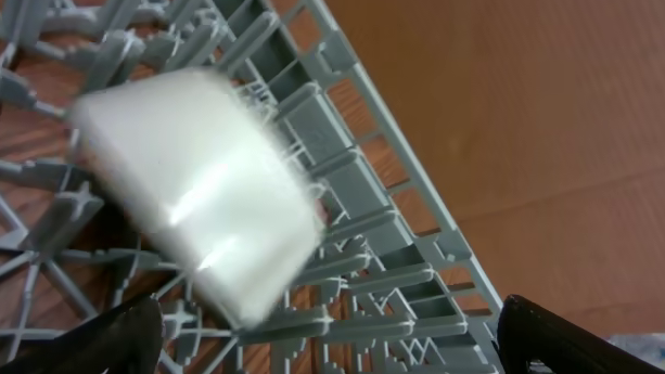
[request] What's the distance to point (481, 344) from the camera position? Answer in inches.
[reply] roughly 13.4in
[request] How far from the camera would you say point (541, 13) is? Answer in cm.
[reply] roughly 33.8cm
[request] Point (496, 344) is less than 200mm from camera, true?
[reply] nope
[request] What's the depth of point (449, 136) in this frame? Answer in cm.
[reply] roughly 43.0cm
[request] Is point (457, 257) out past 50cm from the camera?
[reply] nope
